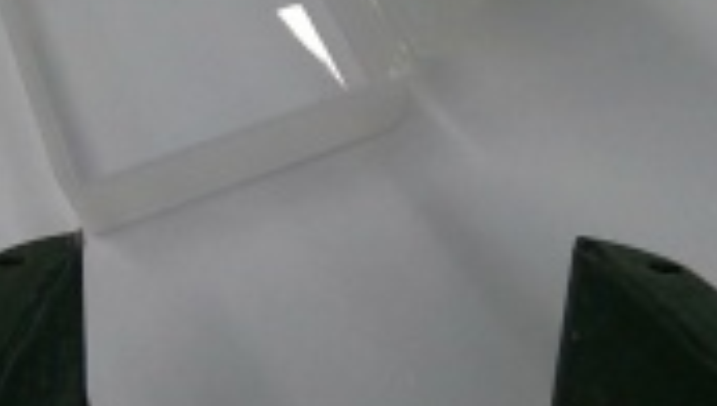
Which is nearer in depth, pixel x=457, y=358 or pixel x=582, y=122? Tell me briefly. Out of pixel x=457, y=358 and pixel x=582, y=122, closest to the camera is pixel x=457, y=358.
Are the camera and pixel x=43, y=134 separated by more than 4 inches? Yes
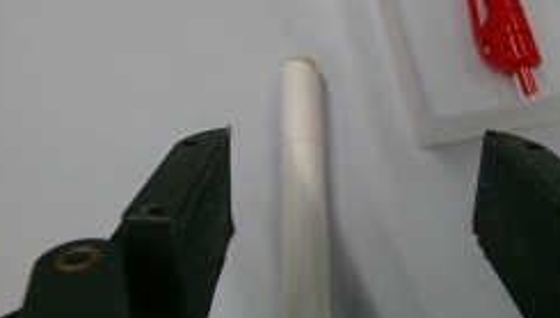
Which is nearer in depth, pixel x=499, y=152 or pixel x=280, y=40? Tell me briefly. Out of pixel x=499, y=152 and pixel x=280, y=40, closest to the camera is pixel x=499, y=152.
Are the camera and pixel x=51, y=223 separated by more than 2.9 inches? Yes
